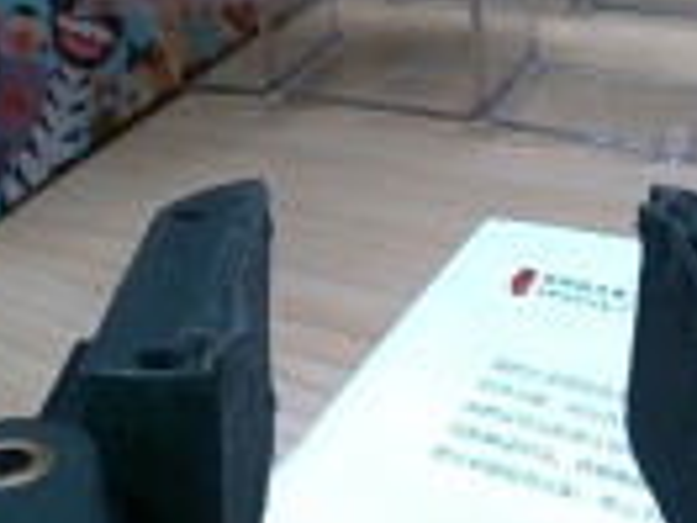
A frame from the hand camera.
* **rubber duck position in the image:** rubber duck not found
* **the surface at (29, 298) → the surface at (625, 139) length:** 19 centimeters
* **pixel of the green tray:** green tray not found
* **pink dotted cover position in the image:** pink dotted cover not visible
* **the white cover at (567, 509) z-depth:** 19 centimeters
